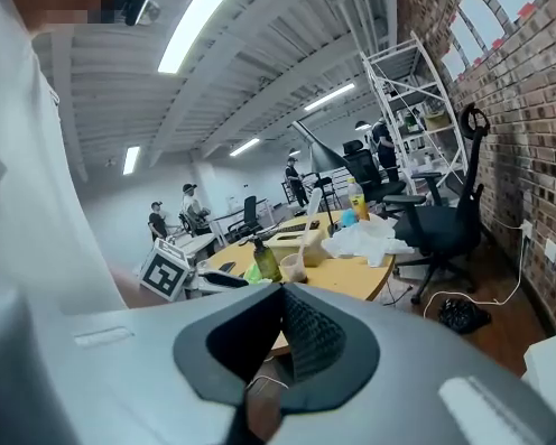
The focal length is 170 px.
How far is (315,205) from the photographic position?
1.115 ft

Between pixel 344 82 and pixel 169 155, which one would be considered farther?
pixel 169 155

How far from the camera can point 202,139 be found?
4431 millimetres

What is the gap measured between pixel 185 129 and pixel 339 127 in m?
4.091

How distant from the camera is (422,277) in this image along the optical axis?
106.2 centimetres

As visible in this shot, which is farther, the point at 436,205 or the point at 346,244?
the point at 436,205

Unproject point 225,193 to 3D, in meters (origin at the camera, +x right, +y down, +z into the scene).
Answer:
(-1.540, -0.838, 4.803)

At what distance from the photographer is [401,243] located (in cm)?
41.0

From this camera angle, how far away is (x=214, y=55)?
1.498m

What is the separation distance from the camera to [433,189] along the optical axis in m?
1.011

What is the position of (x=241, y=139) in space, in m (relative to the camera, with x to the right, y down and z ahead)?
(-1.134, -2.517, 4.715)

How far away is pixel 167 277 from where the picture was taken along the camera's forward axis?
0.231 m

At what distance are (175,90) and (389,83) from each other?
121.04 inches

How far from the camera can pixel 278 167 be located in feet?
15.797

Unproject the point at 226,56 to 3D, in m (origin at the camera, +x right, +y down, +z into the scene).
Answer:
(-0.669, -2.059, 1.485)

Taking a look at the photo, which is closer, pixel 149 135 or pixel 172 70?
pixel 172 70

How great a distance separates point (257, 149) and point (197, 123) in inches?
75.43

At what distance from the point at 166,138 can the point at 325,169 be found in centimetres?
393.6

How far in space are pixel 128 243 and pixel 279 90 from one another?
502.1 centimetres

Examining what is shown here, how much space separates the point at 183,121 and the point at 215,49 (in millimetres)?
2091

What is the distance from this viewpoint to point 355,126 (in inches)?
158.16

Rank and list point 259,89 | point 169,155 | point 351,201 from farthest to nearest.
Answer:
point 169,155 → point 259,89 → point 351,201

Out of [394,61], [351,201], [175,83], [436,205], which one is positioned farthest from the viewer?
[175,83]
